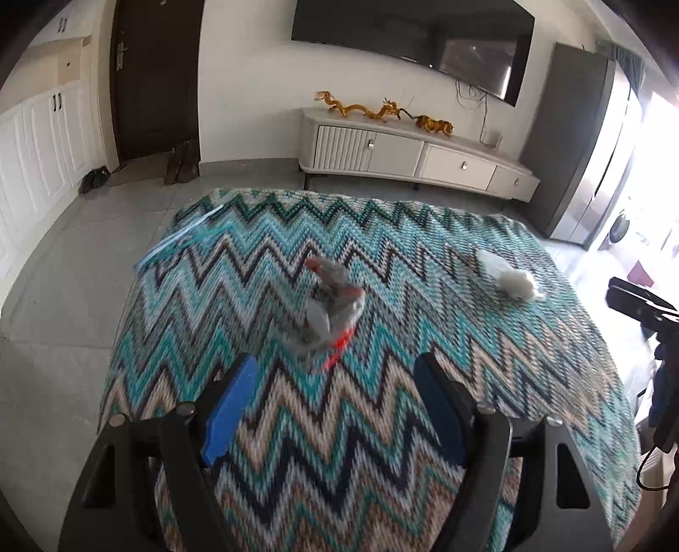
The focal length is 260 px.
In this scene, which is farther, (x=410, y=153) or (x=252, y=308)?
(x=410, y=153)

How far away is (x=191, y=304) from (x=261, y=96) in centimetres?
139.6

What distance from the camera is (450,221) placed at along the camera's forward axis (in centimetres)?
35.0

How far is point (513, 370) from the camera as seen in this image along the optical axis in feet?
0.635

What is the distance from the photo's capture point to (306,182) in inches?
51.69

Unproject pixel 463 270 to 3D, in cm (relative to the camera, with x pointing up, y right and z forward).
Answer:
(1.8, 14.9, 28.1)

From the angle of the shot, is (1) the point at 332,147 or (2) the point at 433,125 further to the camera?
(2) the point at 433,125

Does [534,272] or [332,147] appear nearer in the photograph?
[534,272]

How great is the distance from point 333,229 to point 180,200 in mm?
1258

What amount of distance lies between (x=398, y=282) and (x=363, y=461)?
16.6 centimetres

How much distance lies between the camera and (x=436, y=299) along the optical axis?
240 millimetres

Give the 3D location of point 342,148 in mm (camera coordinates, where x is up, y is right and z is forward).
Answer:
(682, 32, 1163)

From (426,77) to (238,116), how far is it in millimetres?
1130

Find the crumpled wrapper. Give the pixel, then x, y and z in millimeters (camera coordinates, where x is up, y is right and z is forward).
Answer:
[333, 303], at (-13, -2, 195)

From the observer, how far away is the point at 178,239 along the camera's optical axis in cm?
23.1

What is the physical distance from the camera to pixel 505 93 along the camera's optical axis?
1157 millimetres

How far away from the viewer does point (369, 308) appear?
8.70 inches

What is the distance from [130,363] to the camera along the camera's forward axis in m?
0.142
